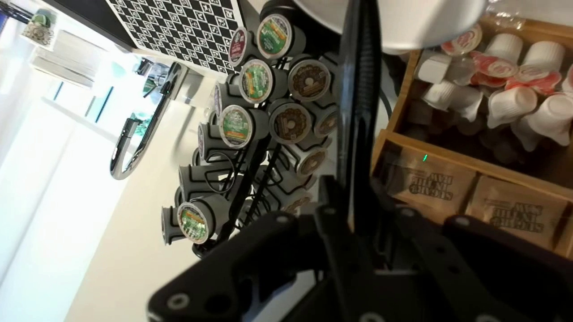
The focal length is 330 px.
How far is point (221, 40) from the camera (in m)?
0.546
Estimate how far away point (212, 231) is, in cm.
37.4
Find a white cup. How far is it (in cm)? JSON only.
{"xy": [514, 102], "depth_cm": 31.4}
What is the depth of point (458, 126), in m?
0.410
